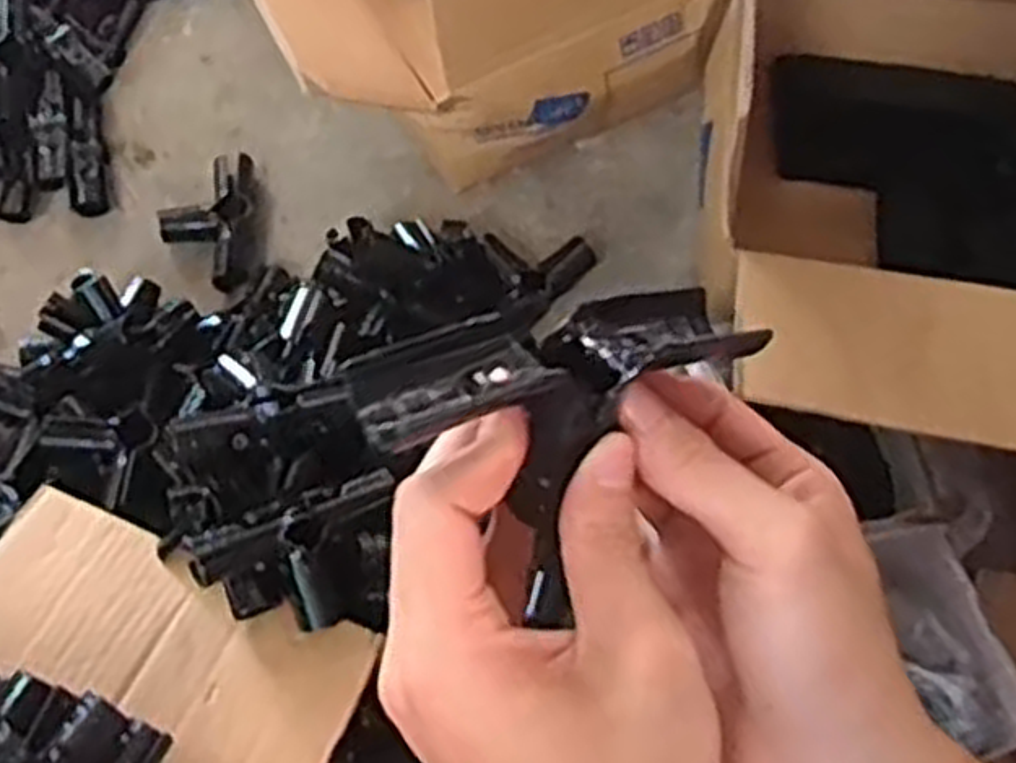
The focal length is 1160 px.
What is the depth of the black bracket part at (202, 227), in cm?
104.4
